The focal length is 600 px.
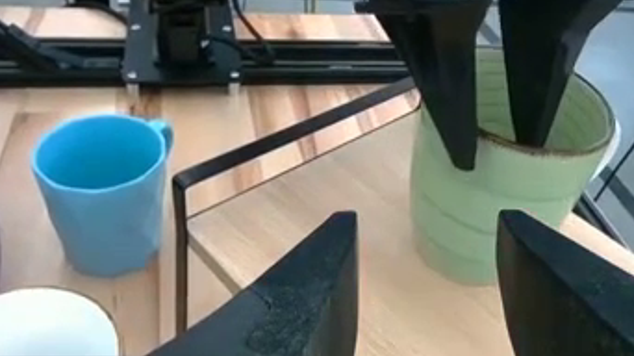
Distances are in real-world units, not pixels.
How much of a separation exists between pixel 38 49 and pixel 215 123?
0.194 metres

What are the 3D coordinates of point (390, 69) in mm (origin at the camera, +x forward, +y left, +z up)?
(742, -93, 137)

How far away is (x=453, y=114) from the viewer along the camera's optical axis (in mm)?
243

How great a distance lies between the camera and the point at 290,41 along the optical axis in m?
0.761

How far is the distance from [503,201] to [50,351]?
0.241 m

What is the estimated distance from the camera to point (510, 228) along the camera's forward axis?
97 mm

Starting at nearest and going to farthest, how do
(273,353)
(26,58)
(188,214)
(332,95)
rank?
1. (273,353)
2. (188,214)
3. (26,58)
4. (332,95)

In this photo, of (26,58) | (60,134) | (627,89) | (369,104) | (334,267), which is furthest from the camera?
(627,89)

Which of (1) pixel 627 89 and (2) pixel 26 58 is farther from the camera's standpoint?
(1) pixel 627 89

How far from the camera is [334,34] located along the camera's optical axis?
80.1 centimetres

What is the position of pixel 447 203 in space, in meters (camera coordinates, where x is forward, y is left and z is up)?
(0.294, -0.065, -0.012)

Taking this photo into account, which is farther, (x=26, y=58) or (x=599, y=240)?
(x=26, y=58)

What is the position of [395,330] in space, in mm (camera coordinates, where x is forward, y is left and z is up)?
(298, -39, -74)

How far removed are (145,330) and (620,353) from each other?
43.3 centimetres

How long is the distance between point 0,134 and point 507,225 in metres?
0.606

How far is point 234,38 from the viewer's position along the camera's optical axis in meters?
0.724

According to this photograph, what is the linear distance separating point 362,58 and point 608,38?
266.7cm

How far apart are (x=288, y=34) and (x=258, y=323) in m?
0.747

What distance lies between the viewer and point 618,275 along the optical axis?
0.248ft

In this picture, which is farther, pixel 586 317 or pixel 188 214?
pixel 188 214

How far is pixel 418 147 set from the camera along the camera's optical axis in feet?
0.978

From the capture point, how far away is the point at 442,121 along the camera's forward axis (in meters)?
0.248

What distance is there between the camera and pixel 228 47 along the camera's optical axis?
70.7 centimetres
